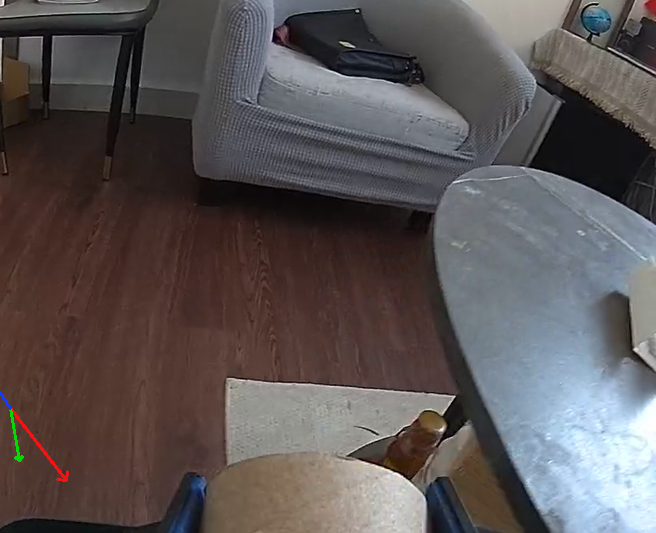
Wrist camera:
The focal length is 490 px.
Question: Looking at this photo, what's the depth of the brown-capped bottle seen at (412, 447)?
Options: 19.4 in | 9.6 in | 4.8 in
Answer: 19.4 in

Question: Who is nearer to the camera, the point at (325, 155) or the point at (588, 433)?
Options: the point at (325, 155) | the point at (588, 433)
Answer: the point at (588, 433)

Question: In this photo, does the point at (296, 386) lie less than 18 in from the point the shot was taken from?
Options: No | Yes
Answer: No

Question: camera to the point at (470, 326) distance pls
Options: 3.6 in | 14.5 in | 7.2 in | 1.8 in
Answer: 7.2 in

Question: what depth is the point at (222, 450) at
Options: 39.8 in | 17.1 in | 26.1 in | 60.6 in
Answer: 26.1 in

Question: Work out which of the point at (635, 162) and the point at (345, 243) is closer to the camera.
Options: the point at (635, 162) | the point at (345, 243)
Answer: the point at (345, 243)

